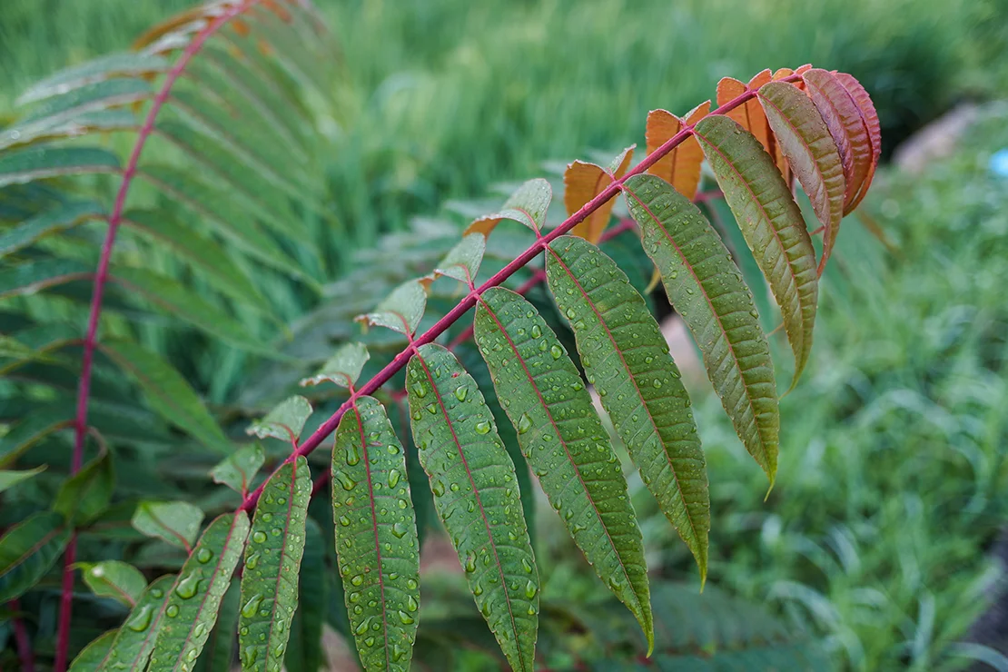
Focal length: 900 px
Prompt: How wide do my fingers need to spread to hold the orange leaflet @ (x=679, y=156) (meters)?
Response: 0.013m.

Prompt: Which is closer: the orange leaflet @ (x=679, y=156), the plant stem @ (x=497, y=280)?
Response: The plant stem.

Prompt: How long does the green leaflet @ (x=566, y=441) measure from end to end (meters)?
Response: 0.077m.

